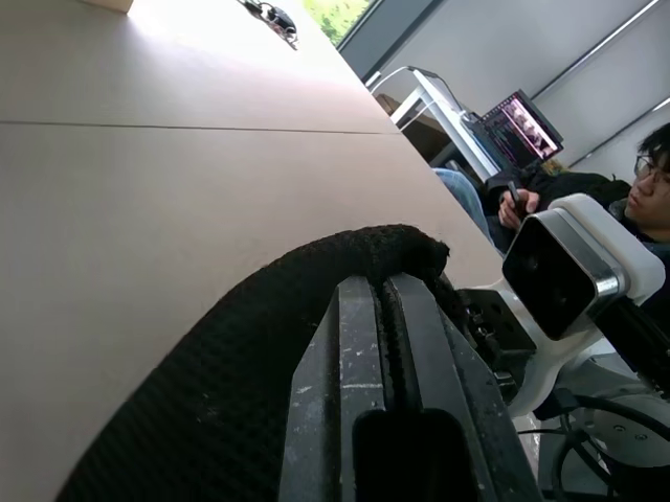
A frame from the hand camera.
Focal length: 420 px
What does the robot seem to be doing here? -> Gripping a piece of black fabric
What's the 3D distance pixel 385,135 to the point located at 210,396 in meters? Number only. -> 0.572
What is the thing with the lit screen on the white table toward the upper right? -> A laptop
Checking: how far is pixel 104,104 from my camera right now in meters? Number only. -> 0.253
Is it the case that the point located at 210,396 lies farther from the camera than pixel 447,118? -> no
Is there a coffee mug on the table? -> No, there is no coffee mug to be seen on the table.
